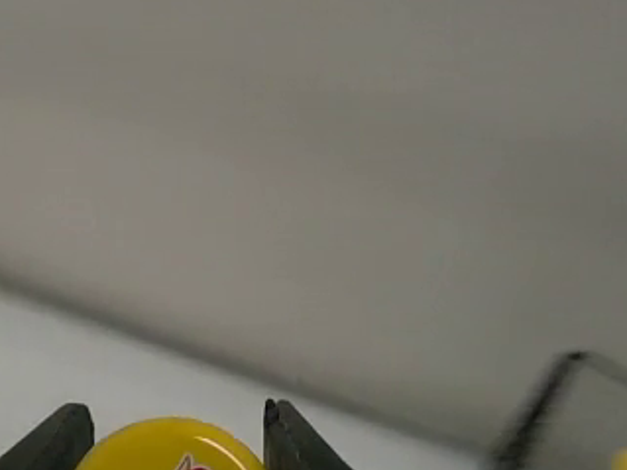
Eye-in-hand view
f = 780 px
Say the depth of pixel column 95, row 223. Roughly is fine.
Measured from the camera, pixel column 95, row 223 is 71cm away.
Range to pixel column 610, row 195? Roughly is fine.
Looking through the camera, pixel column 610, row 195 is about 54cm away.
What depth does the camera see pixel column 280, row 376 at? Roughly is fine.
The distance between the lens and pixel column 280, row 376 is 70cm.
